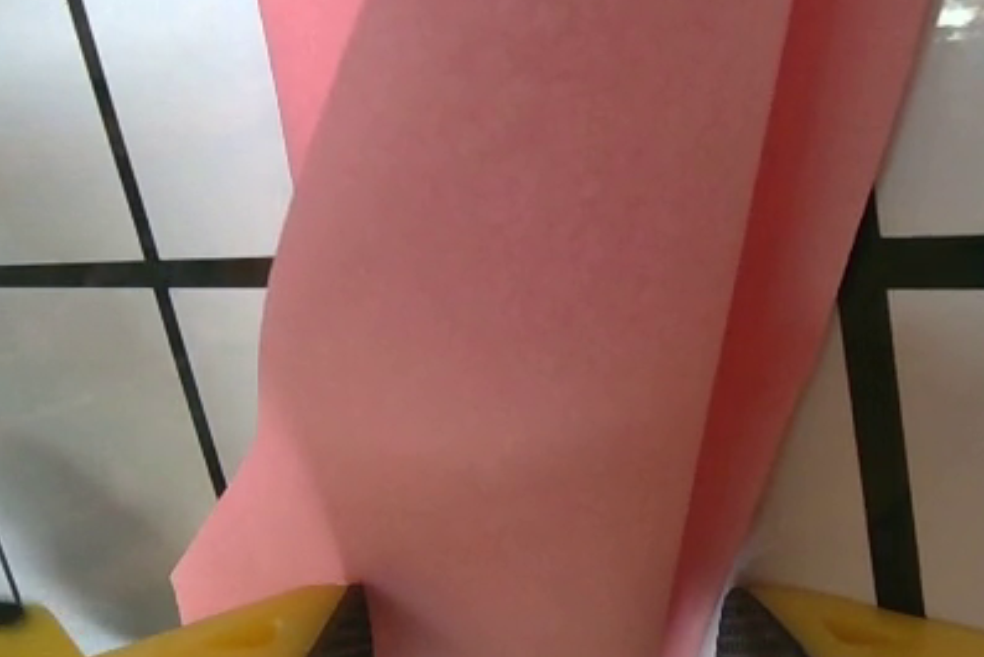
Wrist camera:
[INFO] the paper located at 526,231 L-R distance from jaws: Left by 3 millimetres
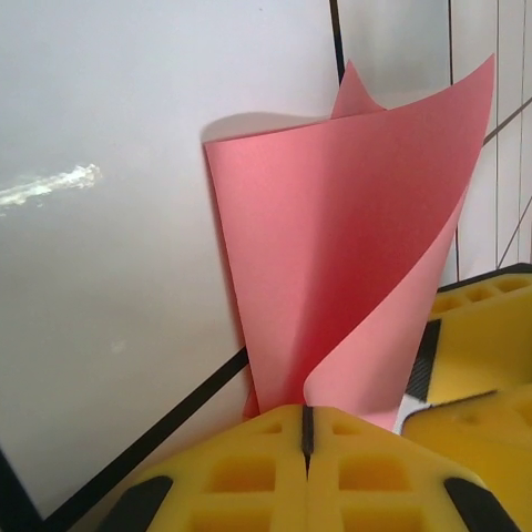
[INFO] the pink paper sheet located at 339,207 L-R distance from jaws: Right by 8 millimetres
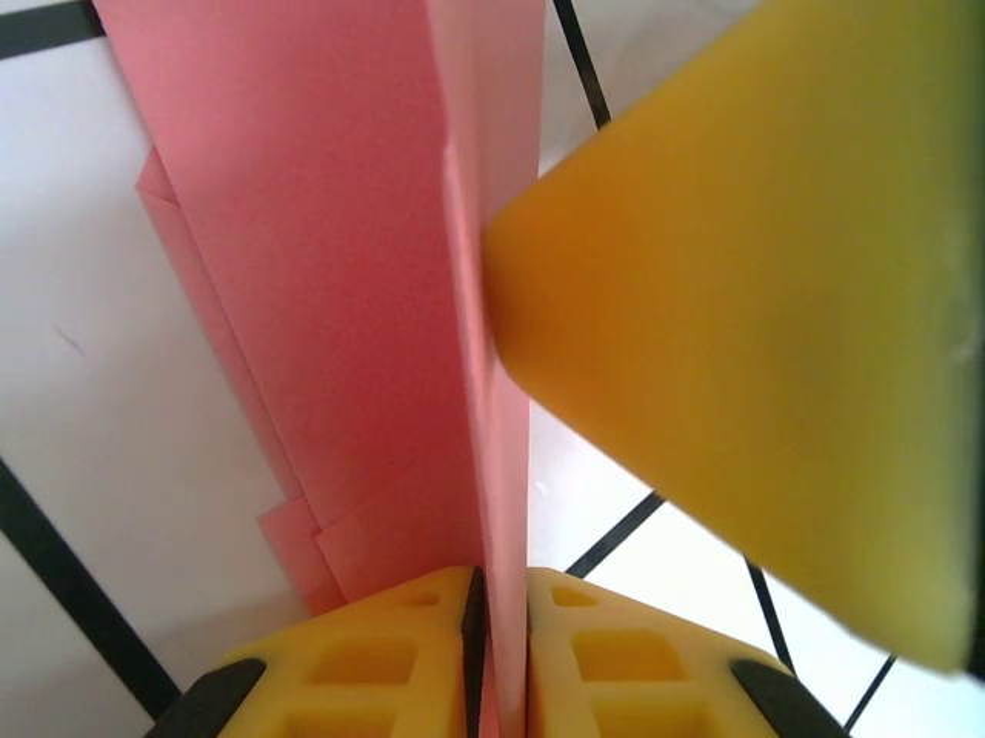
[INFO] the pink paper sheet located at 340,142 L-R distance from jaws: Left by 21 millimetres
